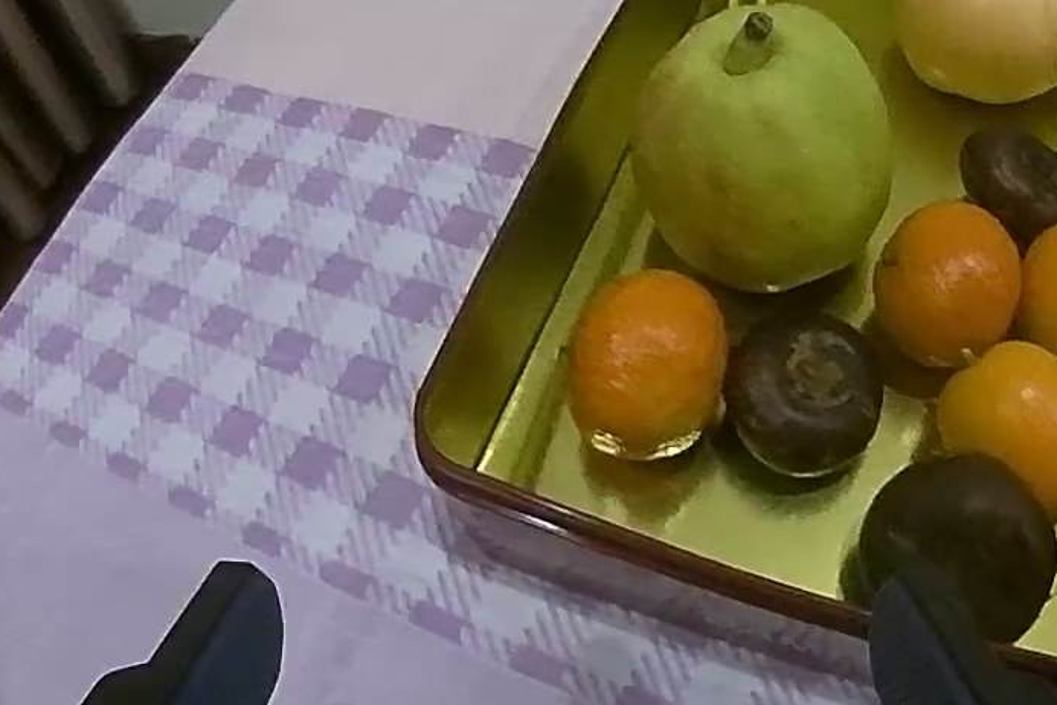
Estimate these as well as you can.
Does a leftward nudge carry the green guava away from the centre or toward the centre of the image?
Toward the centre

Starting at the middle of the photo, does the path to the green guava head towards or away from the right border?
Towards

